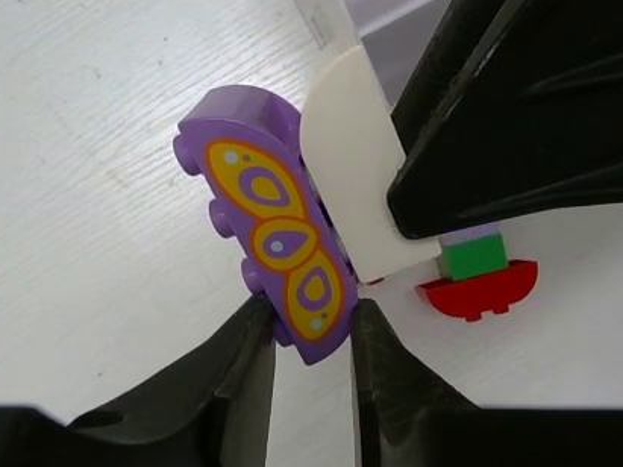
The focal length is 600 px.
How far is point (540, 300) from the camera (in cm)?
35.4
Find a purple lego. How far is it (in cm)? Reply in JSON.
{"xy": [240, 134], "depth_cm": 11.9}
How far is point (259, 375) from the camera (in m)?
0.13
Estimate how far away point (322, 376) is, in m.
0.35
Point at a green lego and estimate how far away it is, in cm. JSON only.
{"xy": [482, 255], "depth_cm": 32.1}
